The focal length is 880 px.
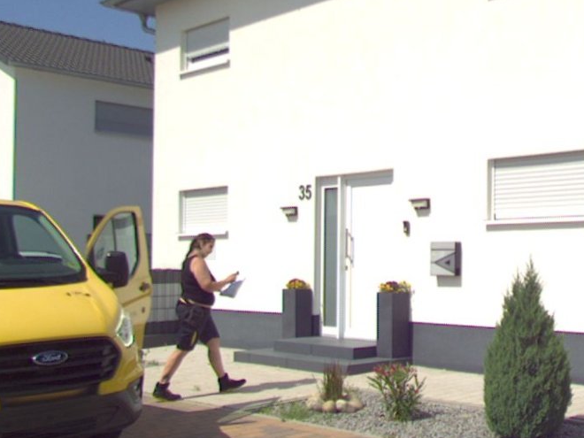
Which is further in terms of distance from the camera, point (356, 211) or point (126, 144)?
point (126, 144)

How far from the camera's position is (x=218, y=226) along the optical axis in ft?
47.7

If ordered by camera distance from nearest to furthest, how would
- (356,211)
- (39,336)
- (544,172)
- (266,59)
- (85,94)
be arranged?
(39,336)
(544,172)
(356,211)
(266,59)
(85,94)

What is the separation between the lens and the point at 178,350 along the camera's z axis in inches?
363

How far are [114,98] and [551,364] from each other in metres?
16.9

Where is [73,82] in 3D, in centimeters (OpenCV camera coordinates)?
(-484, -299, 2121)

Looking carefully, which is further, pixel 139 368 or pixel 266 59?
pixel 266 59

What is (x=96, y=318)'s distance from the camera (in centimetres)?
627

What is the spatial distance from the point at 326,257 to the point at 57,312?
21.7 feet

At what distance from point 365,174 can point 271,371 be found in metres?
2.80

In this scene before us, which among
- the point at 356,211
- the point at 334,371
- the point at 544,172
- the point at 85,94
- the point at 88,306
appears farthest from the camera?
the point at 85,94

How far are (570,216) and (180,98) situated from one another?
806 cm

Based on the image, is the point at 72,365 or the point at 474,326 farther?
the point at 474,326

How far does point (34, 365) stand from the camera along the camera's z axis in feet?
19.2

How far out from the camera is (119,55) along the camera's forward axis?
2633 cm

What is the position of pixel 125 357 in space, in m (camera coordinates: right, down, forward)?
(-1.12, 0.93, 6.35)

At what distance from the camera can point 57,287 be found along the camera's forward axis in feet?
21.4

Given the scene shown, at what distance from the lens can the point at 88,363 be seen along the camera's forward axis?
6.13 metres

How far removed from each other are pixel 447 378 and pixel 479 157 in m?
2.52

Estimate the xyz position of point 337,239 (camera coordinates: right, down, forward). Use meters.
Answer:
(0.68, 0.28, 12.61)

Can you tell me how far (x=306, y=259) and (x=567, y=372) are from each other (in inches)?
253

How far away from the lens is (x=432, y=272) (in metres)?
10.7

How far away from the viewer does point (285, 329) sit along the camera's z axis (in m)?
12.4
